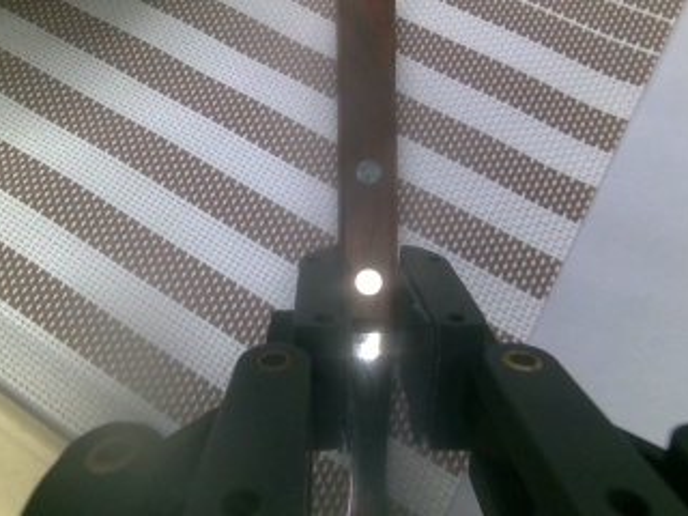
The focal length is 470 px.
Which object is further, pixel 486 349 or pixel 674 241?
pixel 674 241

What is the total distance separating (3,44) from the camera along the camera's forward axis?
12.9cm

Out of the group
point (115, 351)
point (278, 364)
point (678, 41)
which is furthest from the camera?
point (678, 41)

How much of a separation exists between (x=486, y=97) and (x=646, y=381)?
0.08 m

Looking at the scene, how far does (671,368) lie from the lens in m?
0.11

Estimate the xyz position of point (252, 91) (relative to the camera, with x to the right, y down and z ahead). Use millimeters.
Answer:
(-25, -45, 126)

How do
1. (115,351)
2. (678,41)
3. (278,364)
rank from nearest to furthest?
(278,364) → (115,351) → (678,41)

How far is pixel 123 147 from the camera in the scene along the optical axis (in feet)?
0.40

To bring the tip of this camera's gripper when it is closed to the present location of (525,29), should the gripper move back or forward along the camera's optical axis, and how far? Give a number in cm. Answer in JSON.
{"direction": "forward", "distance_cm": 2.0}

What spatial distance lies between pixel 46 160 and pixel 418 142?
0.320ft

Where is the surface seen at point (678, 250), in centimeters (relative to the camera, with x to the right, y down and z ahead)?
(8.1, -0.2, 11.6)

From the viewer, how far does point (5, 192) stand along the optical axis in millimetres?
117

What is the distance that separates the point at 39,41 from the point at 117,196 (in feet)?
0.18

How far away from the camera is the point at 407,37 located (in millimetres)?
131

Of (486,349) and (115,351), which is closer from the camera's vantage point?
(486,349)

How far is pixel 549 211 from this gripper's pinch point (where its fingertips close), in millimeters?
50

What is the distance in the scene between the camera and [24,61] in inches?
5.02

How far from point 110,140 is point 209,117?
27mm

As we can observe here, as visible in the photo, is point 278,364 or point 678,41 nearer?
point 278,364

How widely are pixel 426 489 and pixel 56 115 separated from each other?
0.13m

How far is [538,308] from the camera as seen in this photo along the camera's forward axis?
0.11 meters

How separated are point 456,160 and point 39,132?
0.364 feet

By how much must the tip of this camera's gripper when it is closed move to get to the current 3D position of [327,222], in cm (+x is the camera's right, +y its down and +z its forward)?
(-0.9, -1.5, 0.4)

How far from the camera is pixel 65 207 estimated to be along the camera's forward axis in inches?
4.58

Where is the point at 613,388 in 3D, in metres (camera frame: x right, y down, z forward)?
(0.061, 0.029, 0.107)

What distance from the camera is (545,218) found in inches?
4.62

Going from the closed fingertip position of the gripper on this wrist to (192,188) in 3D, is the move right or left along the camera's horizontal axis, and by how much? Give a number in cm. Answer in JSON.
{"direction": "left", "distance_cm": 4.4}
